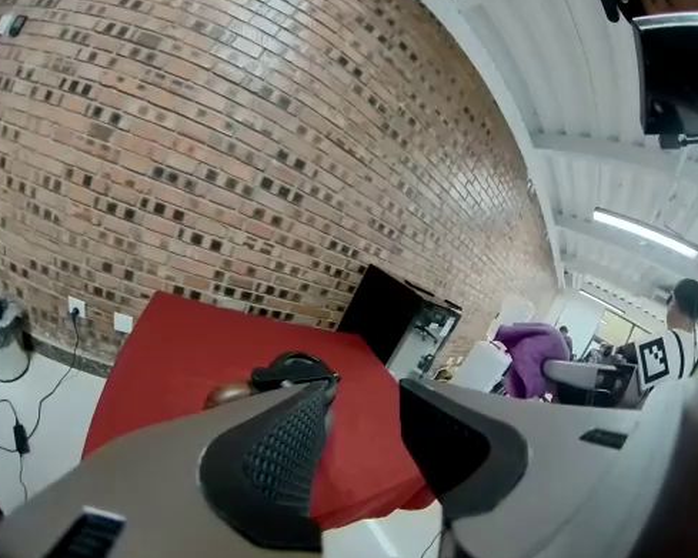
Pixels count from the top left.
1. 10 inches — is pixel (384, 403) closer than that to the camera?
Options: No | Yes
No
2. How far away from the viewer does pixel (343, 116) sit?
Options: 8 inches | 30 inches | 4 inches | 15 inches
30 inches
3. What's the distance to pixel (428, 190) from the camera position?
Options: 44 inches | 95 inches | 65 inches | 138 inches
44 inches
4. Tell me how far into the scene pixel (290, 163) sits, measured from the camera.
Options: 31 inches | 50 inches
31 inches
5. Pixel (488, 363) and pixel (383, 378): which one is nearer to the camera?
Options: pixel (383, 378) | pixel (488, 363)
pixel (383, 378)
